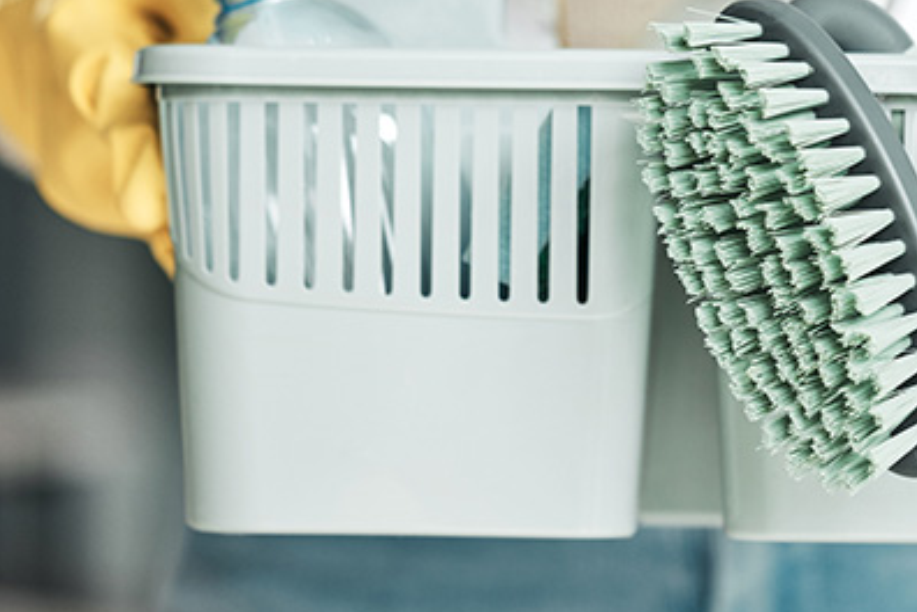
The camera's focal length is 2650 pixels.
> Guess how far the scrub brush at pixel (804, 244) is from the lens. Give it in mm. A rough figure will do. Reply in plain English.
The camera is separated from the scrub brush at pixel (804, 244) by 688 mm.
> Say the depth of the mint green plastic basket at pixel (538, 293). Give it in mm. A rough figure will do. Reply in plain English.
In this image, the depth of the mint green plastic basket at pixel (538, 293) is roughly 747 mm.
